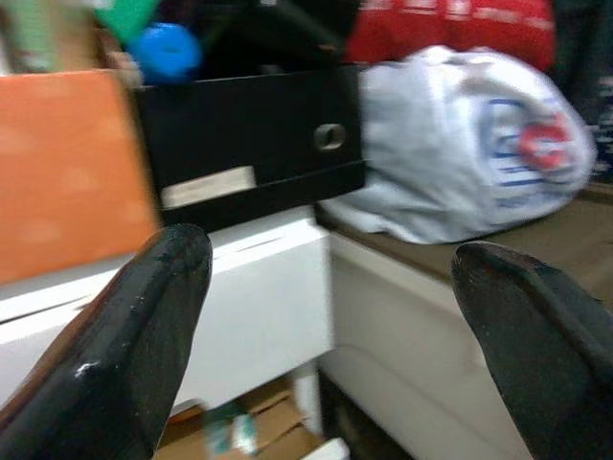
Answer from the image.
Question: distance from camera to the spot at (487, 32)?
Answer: around 50.4 cm

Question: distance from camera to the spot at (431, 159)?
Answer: around 41.5 cm

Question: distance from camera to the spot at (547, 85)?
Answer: around 43.7 cm

